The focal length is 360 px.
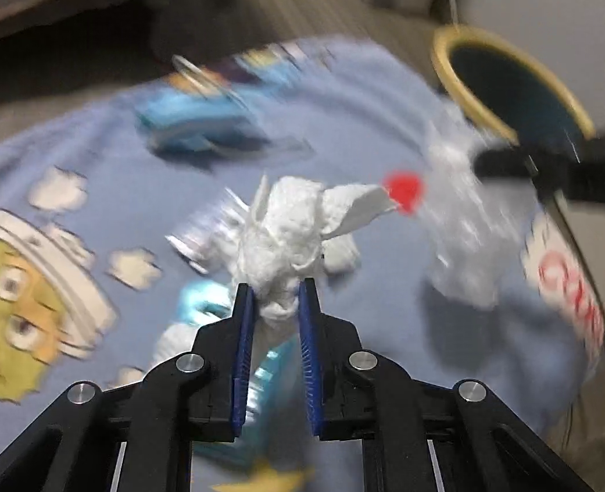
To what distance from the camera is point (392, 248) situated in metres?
0.251

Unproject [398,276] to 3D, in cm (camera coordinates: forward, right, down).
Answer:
(24.1, 6.6, 2.2)

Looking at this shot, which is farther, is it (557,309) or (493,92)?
(493,92)

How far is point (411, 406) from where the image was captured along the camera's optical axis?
66 millimetres

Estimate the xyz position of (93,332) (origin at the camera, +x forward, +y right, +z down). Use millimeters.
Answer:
(188, -126, 57)

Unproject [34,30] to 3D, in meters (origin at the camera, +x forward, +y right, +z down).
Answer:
(0.649, -0.745, -0.580)

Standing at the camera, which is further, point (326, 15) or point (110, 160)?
point (326, 15)

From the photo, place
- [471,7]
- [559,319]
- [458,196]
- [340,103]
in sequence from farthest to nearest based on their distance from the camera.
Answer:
[471,7] → [340,103] → [559,319] → [458,196]

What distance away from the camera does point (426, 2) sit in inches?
36.97

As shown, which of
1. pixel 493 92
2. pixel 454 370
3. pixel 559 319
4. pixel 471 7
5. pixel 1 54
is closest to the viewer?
pixel 454 370

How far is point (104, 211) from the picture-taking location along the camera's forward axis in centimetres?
22.5

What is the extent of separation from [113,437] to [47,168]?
25.0 centimetres

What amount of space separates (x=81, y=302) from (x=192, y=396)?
16.8 cm

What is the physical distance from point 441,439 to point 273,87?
0.303 m

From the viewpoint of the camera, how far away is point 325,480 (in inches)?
6.80

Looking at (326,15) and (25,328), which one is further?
(326,15)

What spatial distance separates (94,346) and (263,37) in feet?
2.581

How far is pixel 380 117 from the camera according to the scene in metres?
0.304

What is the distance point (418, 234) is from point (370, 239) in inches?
1.57

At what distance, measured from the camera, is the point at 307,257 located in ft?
0.445

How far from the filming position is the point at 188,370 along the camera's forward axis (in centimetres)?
7.4

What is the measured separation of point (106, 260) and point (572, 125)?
56.9 cm

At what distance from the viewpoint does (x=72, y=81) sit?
1.904 feet
